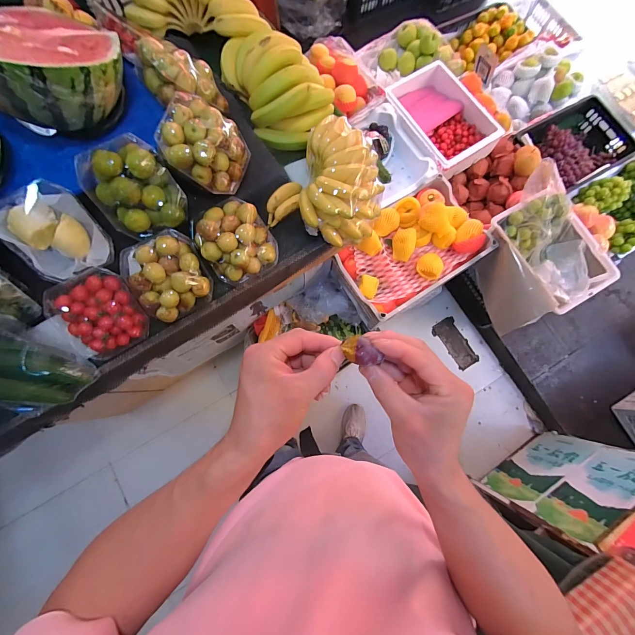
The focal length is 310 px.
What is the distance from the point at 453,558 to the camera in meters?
0.322

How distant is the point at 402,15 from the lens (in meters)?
1.981

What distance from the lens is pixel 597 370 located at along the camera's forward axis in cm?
151.8

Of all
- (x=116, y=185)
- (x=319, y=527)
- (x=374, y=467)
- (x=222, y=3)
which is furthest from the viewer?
(x=222, y=3)

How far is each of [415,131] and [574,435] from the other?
1.495 meters

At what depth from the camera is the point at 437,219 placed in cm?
108.4

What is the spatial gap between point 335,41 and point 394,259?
38.66 inches

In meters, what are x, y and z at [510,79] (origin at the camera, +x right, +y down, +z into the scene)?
(0.952, -1.174, 1.509)

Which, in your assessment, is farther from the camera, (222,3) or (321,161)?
(222,3)

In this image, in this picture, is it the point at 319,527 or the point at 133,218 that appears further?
the point at 133,218

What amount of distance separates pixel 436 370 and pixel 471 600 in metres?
0.267

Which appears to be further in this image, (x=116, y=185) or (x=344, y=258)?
(x=344, y=258)

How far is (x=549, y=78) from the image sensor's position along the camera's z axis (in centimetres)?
149.0

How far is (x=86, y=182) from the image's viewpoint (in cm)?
52.7

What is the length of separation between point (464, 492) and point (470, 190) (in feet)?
4.608

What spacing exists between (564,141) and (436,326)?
3.498 ft

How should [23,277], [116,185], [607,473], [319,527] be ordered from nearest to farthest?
[319,527], [116,185], [23,277], [607,473]

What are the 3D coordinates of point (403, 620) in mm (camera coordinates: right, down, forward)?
(63, 223, 226)

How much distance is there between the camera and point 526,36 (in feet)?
5.189

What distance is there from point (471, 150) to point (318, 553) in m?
1.470

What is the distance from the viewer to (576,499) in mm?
1015

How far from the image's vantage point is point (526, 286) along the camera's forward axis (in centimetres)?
108.9

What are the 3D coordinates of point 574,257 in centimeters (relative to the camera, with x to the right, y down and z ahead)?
(93.5, -21.8, 111.6)
